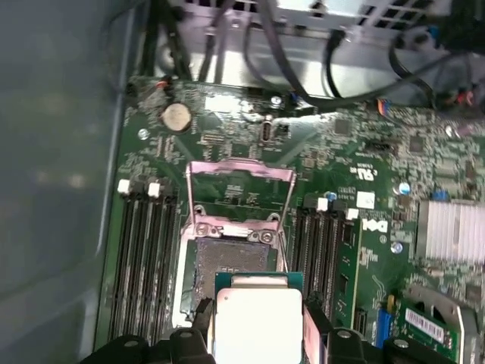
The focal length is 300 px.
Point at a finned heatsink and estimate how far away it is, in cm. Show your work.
Pixel: (450, 227)
Edge pixels: (449, 261), (454, 202)
Size in the image = sqrt((454 - 449)**2 + (261 - 202)**2) = 59 px
Real size ~ 4.2 cm
Depth = focal length * real size / size in the image = 300 * 4.2 / 59 = 21.4 cm
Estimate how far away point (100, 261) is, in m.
0.210
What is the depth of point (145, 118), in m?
0.222
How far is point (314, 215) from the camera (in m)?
0.215
